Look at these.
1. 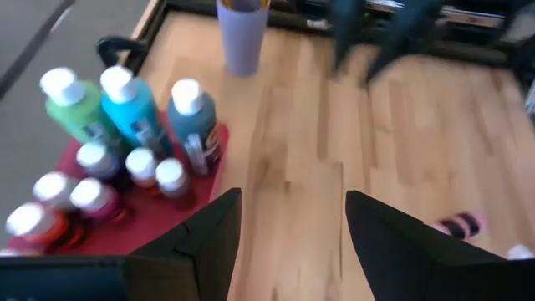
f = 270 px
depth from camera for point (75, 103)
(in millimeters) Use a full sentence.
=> The distance from the camera to point (75, 103) is 262 mm.
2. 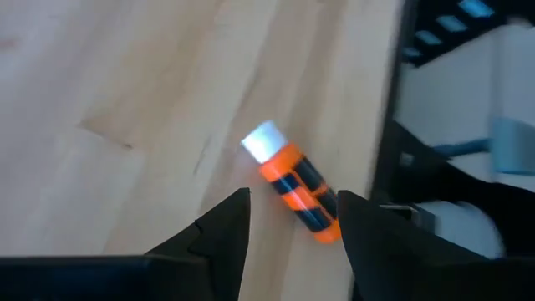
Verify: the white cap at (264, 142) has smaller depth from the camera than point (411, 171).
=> yes
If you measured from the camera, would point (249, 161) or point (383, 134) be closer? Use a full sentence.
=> Comparing how far point (249, 161) and point (383, 134) are from the camera, the nearer is point (249, 161).
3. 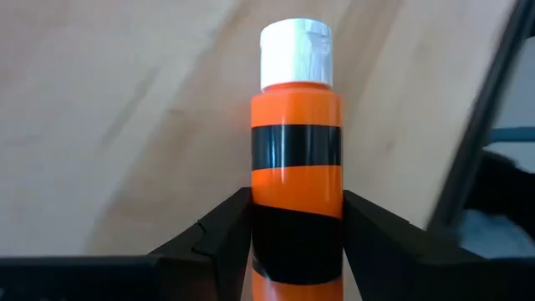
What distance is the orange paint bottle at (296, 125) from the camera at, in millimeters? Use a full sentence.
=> The orange paint bottle at (296, 125) is at a depth of 85 mm.
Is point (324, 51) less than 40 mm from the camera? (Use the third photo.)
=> no
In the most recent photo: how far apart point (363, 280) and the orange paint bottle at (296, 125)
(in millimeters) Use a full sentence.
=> In the real scene, point (363, 280) and the orange paint bottle at (296, 125) are separated by 52 mm, point to point.
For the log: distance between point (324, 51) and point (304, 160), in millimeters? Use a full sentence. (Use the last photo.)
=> Measured in 3D, the distance from point (324, 51) to point (304, 160) is 36 mm.
